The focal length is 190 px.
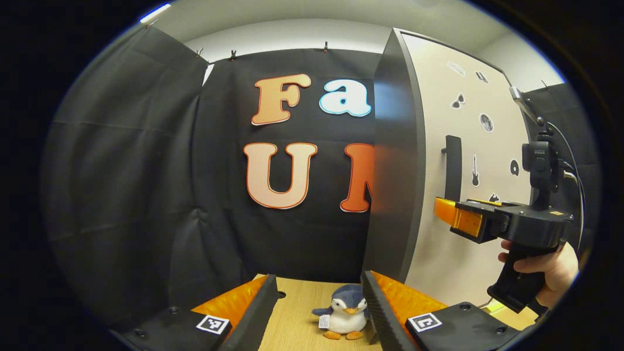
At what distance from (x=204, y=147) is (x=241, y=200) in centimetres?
34.0

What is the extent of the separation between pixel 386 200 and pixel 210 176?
752 millimetres

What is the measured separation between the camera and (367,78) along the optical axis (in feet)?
2.598

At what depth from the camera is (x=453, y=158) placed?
0.244m

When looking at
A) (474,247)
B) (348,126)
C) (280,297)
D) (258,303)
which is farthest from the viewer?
(348,126)

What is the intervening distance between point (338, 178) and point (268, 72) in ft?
2.303

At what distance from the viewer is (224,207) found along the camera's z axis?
815 millimetres

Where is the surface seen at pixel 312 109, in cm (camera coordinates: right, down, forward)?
(-0.3, -33.2, 79.7)

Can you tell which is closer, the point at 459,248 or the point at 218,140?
the point at 459,248

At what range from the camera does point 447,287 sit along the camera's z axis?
0.810 feet

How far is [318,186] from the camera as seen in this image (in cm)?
75.8

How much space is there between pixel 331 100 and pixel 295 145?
291mm

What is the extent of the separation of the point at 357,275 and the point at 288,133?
0.786 metres

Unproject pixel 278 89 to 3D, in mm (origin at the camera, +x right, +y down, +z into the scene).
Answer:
(-165, -468, 807)

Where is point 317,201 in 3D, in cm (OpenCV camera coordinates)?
(2.1, 11.7, 75.5)

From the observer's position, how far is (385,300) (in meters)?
0.084

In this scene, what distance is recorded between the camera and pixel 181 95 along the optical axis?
26.50 inches

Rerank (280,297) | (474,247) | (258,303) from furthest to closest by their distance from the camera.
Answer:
(280,297)
(474,247)
(258,303)

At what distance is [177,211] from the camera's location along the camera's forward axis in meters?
0.656

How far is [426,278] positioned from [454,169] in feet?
0.767

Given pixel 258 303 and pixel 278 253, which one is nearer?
pixel 258 303

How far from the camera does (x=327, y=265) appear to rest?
2.460 feet

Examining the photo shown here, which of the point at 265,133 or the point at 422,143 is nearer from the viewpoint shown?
the point at 422,143
